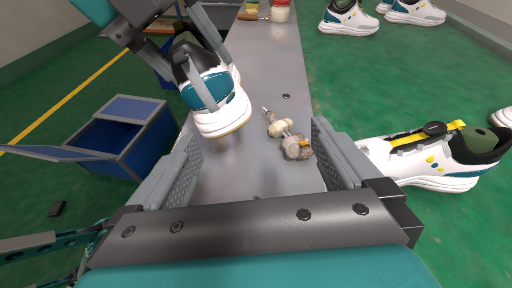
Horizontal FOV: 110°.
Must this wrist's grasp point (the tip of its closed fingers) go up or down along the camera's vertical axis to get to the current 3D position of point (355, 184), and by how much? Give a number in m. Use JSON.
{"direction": "down", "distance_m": 0.021}

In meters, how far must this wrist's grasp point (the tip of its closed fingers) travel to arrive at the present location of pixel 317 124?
0.053

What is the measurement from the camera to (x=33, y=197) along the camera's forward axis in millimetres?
1074

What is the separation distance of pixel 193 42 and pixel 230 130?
0.328 ft

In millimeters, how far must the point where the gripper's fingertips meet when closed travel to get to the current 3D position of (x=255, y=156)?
182

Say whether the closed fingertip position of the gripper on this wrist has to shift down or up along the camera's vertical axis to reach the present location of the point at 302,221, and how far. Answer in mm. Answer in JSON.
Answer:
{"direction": "down", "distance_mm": 28}

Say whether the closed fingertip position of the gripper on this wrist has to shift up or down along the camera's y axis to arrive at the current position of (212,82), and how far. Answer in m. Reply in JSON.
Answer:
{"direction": "up", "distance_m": 0.060}

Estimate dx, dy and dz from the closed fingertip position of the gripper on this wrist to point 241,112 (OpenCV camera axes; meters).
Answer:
(-0.015, -0.034, 0.061)

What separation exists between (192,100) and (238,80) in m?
0.123

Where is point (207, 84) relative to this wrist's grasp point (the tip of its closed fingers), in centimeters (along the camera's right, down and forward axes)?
(-4.8, -5.8, 3.3)

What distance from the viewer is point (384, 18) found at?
809mm

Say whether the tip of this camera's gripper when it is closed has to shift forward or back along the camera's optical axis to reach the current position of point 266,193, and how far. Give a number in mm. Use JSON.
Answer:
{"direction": "forward", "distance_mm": 134}

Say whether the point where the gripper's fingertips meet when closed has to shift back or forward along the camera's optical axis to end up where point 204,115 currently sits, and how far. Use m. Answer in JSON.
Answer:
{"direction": "forward", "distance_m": 0.057}

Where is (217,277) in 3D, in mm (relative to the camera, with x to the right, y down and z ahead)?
(-10, 34, 46)

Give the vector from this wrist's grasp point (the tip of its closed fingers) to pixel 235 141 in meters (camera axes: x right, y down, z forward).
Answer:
(-0.038, -0.001, 0.203)

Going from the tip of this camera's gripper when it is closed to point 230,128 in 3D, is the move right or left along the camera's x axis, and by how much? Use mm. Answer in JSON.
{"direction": "left", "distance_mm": 28}

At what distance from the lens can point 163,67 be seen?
0.223 meters

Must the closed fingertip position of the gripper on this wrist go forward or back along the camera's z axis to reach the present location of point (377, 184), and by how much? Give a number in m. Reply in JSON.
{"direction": "back", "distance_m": 0.079}

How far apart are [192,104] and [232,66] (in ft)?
0.447

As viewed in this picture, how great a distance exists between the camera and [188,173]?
0.430 ft
